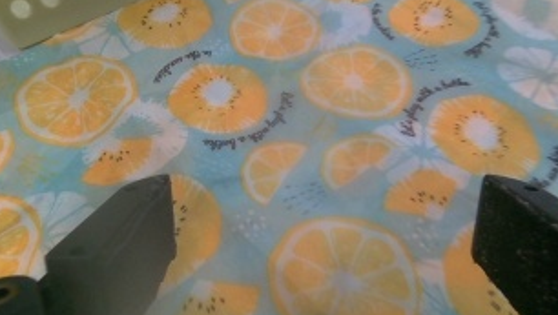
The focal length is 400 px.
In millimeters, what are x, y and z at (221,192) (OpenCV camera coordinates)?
(-22, 14, 156)

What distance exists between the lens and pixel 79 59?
0.666 ft

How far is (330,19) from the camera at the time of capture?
0.729ft

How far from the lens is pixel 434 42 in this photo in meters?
0.208

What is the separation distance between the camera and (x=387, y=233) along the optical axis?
5.58 inches

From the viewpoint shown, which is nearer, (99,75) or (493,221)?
(493,221)

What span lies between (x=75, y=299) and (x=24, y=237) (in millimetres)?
107

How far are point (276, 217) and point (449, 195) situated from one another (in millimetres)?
67

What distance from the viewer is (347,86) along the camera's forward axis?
19.0cm

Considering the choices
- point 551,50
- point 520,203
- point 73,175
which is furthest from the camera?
point 551,50

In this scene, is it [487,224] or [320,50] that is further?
[320,50]

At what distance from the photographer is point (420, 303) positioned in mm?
126

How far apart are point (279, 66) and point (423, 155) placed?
0.273 feet

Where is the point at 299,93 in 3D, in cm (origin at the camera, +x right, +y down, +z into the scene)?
(1.0, -3.0, 18.8)

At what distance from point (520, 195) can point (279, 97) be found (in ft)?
0.403

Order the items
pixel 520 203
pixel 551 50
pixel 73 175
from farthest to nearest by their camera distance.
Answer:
1. pixel 551 50
2. pixel 73 175
3. pixel 520 203

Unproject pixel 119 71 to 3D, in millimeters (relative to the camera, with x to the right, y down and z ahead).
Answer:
(-78, -42, 198)

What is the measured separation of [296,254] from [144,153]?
0.256 ft

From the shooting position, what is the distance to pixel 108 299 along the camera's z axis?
0.207 ft

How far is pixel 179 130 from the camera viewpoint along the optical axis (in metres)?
0.176

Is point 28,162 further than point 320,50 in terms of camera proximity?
No

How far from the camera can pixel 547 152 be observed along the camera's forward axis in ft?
0.533
